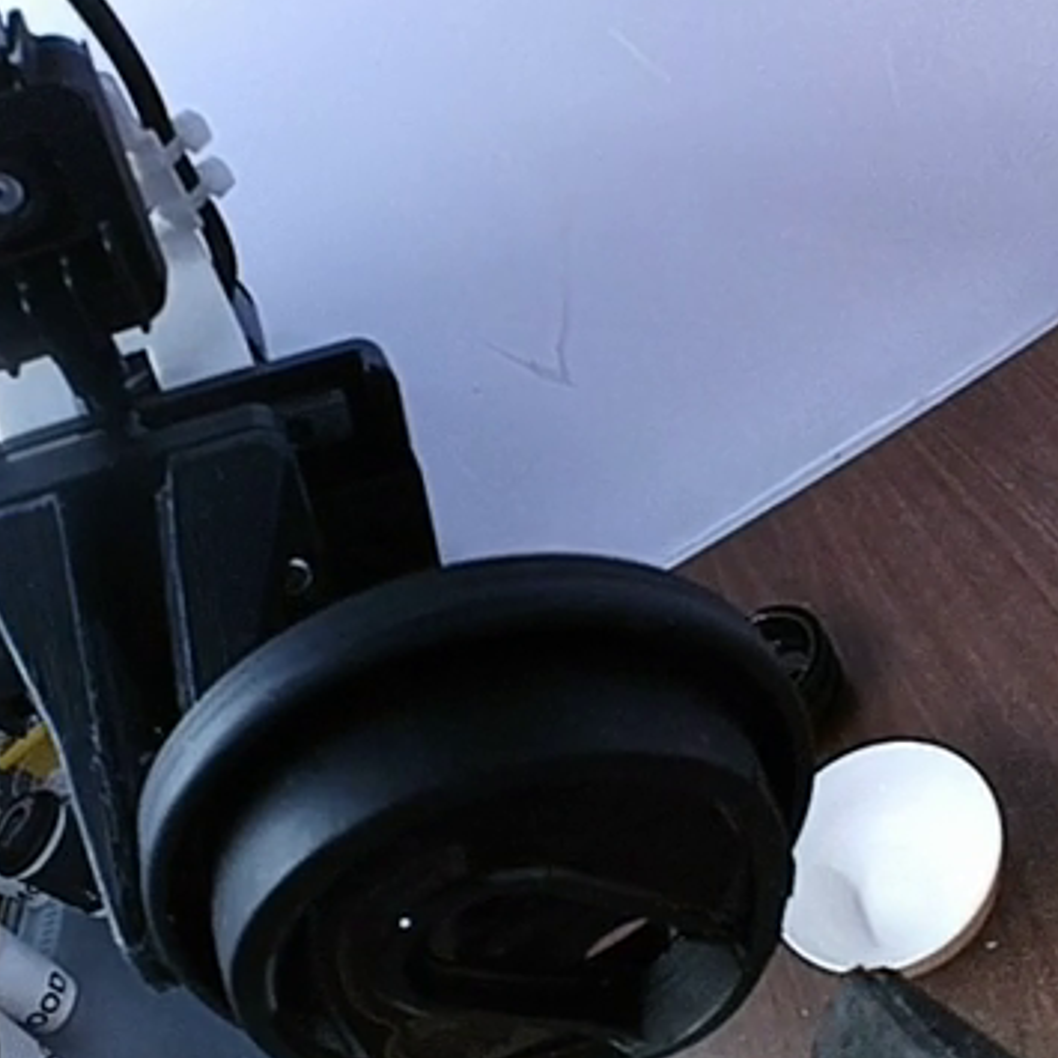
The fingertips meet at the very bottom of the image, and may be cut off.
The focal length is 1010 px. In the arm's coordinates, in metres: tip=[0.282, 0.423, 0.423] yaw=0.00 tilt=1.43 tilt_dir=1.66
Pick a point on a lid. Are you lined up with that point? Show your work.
Lid: at (463, 818)
Going straight down, the gripper lands: below the image
Error right in the image ~ 0.013 m
Error up in the image ~ 0.020 m
Image right, in the arm's axes = (cos(yaw), sin(yaw)) = (cos(0.00), sin(0.00)) = (1.000, 0.000)
Image up, in the arm's axes = (-sin(yaw), cos(yaw)) = (0.000, 1.000)
Move = error right * image right + error up * image up = 0.013 * (1.000, 0.000) + 0.020 * (0.000, 1.000) = (0.013, 0.020) m
Target = tip + move = (0.282, 0.423) + (0.013, 0.020) = (0.295, 0.443) m
Length of the move = sqrt(0.013**2 + 0.020**2) = 0.024 m
Lined up (within 0.02 m)? 0.024 >= 0.02, so no
